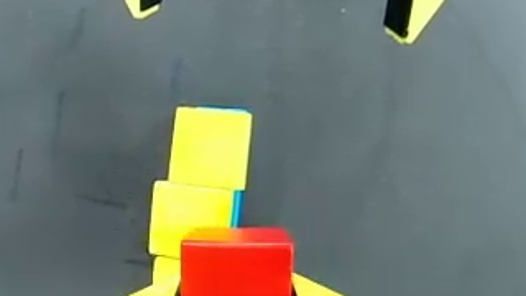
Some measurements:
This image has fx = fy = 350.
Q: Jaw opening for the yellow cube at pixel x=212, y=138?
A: roughly 31 millimeters
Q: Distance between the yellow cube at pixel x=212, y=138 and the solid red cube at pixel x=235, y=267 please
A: roughly 58 millimeters
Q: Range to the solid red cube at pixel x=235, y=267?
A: roughly 95 millimeters
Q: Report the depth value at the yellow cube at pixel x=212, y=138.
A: roughly 139 millimeters
